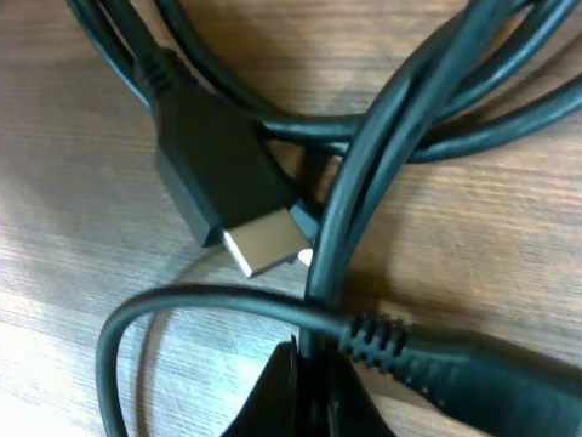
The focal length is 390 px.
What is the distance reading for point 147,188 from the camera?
0.113m

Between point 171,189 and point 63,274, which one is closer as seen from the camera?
point 171,189

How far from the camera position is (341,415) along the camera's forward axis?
0.060 metres

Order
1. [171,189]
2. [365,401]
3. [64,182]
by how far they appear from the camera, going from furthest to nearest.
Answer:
1. [64,182]
2. [171,189]
3. [365,401]

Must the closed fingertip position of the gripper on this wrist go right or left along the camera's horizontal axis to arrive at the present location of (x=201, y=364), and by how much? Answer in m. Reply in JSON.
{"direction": "left", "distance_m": 0.031}

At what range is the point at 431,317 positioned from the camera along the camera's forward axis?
88 millimetres

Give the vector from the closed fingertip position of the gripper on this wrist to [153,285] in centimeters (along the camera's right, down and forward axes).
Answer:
(-4.5, -1.5, 2.3)

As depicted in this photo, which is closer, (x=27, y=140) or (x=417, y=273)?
(x=417, y=273)

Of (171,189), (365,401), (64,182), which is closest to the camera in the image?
(365,401)

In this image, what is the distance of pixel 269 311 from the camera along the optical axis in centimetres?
9.1

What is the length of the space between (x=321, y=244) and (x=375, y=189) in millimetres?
15

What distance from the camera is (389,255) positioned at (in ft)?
0.293

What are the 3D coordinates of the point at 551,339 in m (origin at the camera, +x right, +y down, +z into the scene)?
(0.054, 0.025, 0.079)

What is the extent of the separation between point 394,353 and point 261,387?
2.6cm

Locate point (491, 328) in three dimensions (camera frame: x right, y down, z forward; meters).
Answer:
(0.044, 0.024, 0.083)

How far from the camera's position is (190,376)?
11.9 cm

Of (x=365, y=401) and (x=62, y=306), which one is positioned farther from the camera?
(x=62, y=306)

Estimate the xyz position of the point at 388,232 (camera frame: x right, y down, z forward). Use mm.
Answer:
(22, 3, 88)

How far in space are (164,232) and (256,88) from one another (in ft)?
0.158

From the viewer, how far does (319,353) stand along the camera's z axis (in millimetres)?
85

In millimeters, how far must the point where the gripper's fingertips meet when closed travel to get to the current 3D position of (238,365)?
26

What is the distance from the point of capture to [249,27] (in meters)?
0.093

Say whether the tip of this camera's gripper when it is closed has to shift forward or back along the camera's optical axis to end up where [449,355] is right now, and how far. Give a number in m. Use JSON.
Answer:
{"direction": "back", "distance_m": 0.022}

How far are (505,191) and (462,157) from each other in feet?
0.036

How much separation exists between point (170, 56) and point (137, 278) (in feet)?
0.212

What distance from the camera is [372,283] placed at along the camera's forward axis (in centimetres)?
9.2

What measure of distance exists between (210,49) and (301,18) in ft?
0.077
